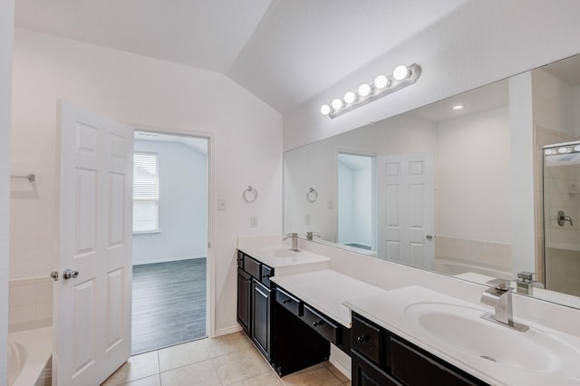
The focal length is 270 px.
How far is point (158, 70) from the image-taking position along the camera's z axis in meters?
2.48

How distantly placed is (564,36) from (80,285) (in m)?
2.88

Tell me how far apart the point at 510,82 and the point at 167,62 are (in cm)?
263

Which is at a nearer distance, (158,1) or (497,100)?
(497,100)

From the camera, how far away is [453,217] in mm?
1461

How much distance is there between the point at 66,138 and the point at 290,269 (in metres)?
1.77

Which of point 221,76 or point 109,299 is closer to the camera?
point 109,299

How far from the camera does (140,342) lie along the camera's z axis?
8.39ft

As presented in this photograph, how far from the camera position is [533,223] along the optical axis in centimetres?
115

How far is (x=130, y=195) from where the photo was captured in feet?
7.49

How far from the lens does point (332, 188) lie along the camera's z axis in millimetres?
2449

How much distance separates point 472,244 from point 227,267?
2.18m

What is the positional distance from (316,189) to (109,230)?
70.7 inches

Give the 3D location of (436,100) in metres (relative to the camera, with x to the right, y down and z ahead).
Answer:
(0.82, -0.52, 1.49)

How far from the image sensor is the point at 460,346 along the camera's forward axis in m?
1.13

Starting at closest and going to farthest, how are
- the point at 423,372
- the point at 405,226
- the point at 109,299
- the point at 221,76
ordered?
1. the point at 423,372
2. the point at 405,226
3. the point at 109,299
4. the point at 221,76

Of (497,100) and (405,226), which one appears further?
(405,226)

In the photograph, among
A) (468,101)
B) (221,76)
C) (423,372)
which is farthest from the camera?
(221,76)

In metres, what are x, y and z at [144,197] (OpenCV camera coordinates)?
(-2.96, 0.10, 5.41)

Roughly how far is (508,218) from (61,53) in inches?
127

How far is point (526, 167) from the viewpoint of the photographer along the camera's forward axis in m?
1.17

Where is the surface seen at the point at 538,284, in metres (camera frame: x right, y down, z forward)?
(1.05, 0.39, 1.13)

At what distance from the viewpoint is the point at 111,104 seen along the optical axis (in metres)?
2.29
